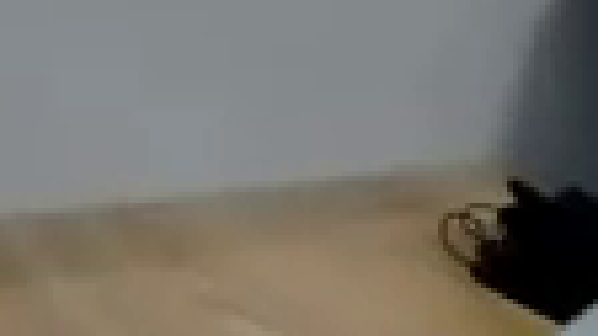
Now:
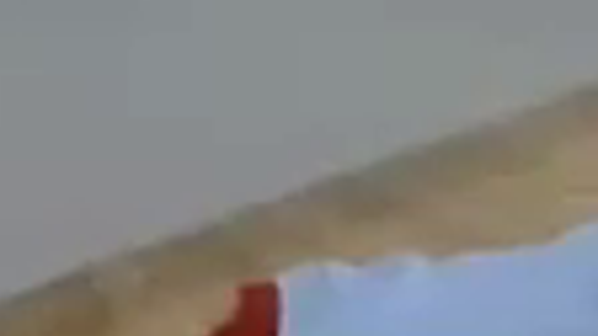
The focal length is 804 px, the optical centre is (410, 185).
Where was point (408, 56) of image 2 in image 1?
[81, 102]
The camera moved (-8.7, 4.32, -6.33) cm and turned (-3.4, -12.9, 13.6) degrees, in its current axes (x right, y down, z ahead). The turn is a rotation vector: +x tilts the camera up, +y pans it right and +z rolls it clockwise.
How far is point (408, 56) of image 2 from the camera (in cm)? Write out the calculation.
Same point in image 1: (81, 102)
Lens distortion: too large to triangulate
Estimated depth ≈ 50.0 cm
